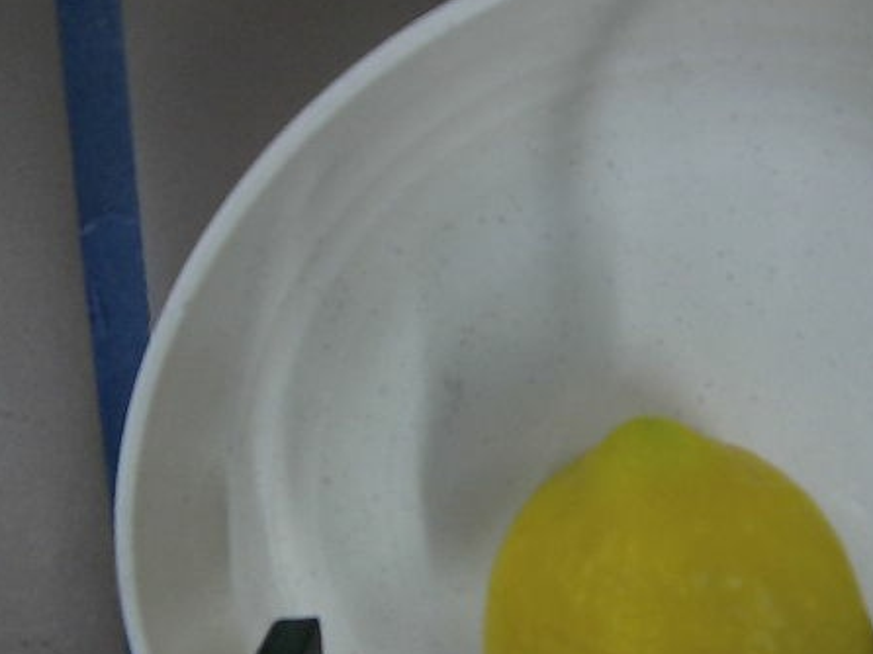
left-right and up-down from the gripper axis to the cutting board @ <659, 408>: cutting board not visible
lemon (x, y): <680, 619>
